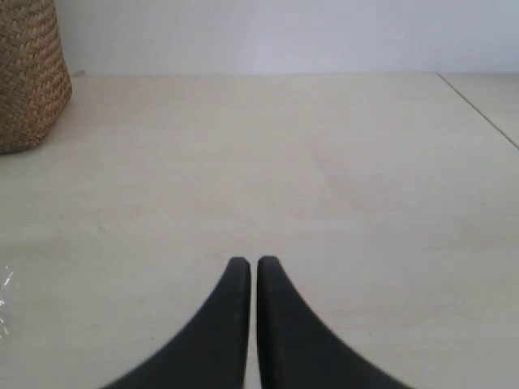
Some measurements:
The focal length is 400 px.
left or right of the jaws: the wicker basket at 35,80 Left
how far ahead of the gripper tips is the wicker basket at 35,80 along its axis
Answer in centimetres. Approx. 35.6 cm
